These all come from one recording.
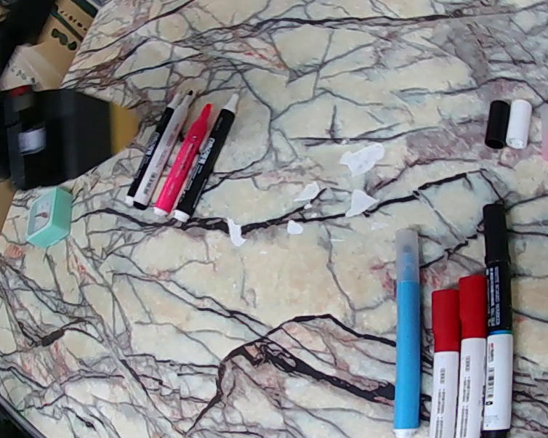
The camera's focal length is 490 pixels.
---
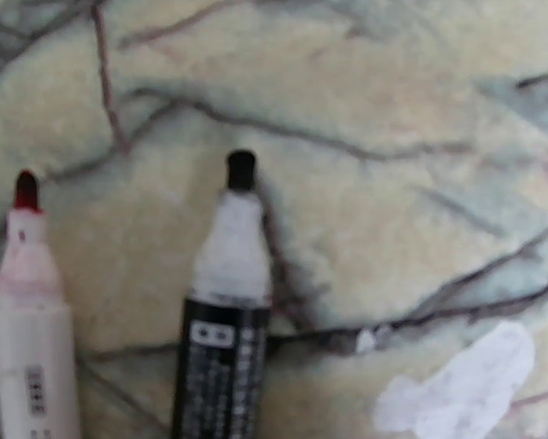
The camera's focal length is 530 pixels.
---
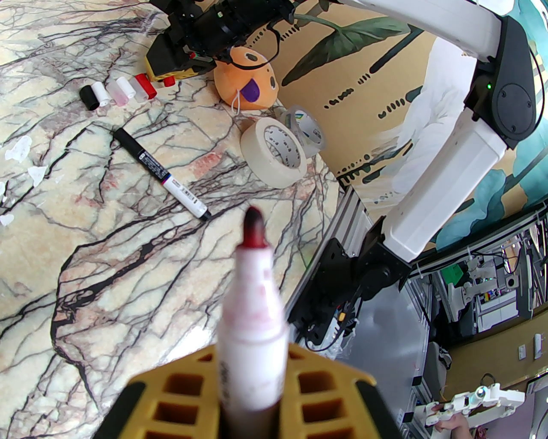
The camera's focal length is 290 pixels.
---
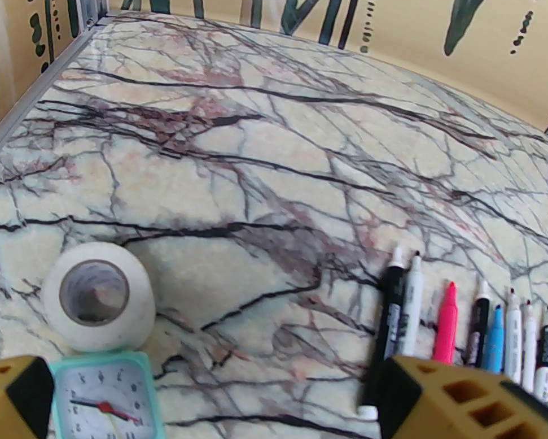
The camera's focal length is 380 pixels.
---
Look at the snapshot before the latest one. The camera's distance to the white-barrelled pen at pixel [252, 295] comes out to 5.0 cm.
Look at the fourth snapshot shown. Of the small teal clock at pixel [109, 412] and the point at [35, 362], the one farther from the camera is the small teal clock at pixel [109, 412].
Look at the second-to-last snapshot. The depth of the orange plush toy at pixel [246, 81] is 38.8 cm.
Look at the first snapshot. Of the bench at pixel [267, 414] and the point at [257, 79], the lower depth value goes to the bench at pixel [267, 414].
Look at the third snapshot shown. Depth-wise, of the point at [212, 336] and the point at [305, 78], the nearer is the point at [212, 336].
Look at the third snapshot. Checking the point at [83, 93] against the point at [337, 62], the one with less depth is the point at [83, 93].
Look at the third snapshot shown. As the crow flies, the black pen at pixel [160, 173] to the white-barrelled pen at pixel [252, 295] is 27.2 cm.
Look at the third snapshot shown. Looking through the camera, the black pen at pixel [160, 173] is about 29.8 cm away.
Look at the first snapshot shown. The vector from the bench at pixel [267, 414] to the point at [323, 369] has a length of 5.4 cm.
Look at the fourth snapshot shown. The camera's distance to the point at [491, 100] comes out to 49.5 cm.
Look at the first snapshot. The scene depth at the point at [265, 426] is 32.7 cm.
